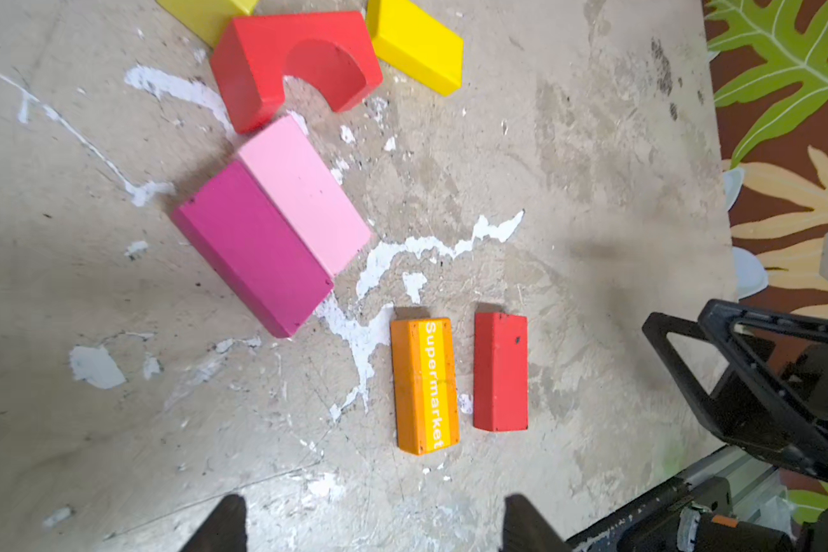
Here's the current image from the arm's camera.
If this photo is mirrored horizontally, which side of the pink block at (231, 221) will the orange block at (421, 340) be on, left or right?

left

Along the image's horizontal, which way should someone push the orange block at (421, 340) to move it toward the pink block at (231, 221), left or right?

left

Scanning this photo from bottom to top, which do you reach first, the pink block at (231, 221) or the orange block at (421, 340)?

the orange block

